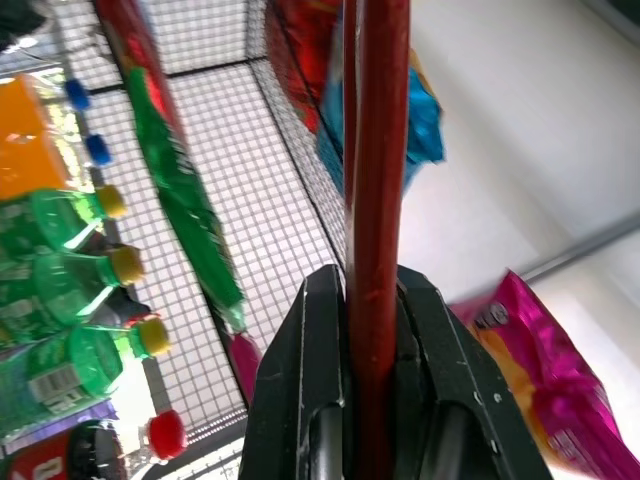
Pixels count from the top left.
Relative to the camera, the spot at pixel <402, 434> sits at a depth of 6 cm.
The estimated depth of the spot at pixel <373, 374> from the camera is 6 cm.
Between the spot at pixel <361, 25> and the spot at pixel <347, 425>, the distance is 6 cm.
